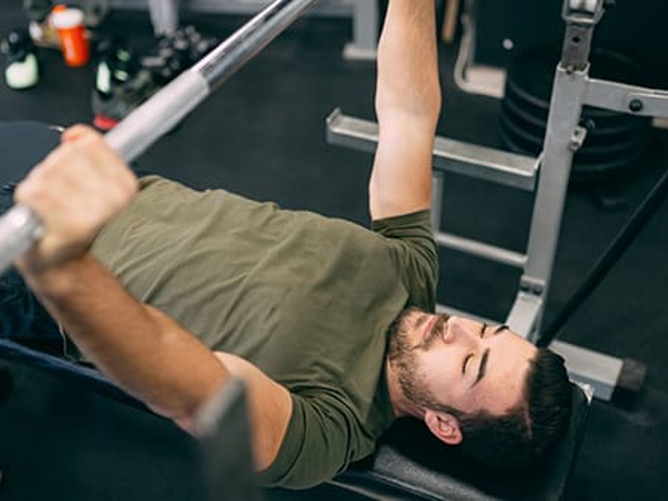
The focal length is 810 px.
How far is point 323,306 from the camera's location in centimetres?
155

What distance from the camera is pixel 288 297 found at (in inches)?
60.8

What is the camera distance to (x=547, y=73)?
294cm

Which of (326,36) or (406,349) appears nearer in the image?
(406,349)

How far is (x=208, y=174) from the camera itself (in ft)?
10.1

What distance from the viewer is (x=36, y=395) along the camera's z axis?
2257 millimetres

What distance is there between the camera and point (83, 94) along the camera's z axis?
11.6ft

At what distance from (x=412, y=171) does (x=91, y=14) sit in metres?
2.87

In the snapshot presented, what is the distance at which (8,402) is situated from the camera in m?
2.25

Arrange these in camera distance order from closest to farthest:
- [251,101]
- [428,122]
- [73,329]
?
[73,329], [428,122], [251,101]

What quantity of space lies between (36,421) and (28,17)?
8.65ft

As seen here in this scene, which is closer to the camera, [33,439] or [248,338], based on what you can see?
[248,338]

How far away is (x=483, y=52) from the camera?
11.3ft

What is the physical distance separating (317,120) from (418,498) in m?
2.09

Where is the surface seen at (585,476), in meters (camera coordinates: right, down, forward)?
(0.64, 0.57, 2.05)

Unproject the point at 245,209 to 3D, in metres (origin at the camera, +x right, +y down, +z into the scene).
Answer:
(-0.19, -0.09, 1.76)

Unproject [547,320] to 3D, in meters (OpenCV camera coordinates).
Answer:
(0.65, 0.21, 2.46)

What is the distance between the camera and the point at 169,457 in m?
2.10

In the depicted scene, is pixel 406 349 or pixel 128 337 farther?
pixel 406 349

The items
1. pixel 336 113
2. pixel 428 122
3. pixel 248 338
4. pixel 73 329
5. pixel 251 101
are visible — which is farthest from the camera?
pixel 251 101

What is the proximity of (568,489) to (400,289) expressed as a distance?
0.75m

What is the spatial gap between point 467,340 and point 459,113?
1929 millimetres

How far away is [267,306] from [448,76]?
2.25 metres
